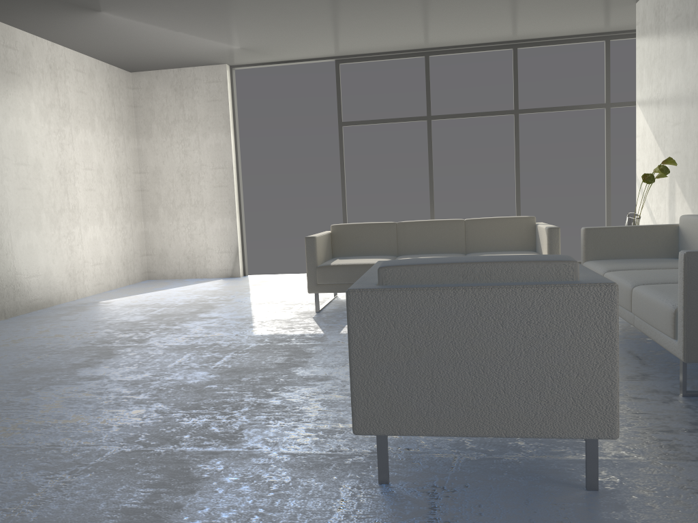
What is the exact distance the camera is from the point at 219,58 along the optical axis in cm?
672

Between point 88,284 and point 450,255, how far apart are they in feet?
12.4

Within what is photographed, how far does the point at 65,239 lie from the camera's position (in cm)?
590

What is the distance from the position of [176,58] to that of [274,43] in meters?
1.20

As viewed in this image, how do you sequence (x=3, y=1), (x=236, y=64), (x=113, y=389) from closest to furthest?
1. (x=113, y=389)
2. (x=3, y=1)
3. (x=236, y=64)

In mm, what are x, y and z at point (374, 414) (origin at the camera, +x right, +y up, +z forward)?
(75, -448, 1770)

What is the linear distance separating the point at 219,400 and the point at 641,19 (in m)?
4.95

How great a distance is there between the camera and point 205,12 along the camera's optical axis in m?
5.13

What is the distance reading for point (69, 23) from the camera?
525cm

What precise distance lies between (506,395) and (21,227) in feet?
16.2

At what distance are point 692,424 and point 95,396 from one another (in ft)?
8.17

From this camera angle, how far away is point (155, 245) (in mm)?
7391

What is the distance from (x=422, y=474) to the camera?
1859 mm

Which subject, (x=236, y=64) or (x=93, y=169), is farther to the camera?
(x=236, y=64)

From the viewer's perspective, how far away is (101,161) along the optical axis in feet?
21.4

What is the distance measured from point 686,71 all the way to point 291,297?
3605 millimetres

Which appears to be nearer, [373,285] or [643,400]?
[373,285]

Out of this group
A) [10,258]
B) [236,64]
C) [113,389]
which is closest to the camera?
[113,389]

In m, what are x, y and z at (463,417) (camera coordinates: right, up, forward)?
(0.33, -0.44, 1.73)

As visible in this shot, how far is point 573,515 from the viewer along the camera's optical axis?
1583mm

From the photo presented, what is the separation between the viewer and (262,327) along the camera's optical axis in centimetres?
422

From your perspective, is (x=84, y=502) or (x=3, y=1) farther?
(x=3, y=1)

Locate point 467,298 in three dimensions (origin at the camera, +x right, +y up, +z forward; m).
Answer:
(0.33, -0.10, 1.69)
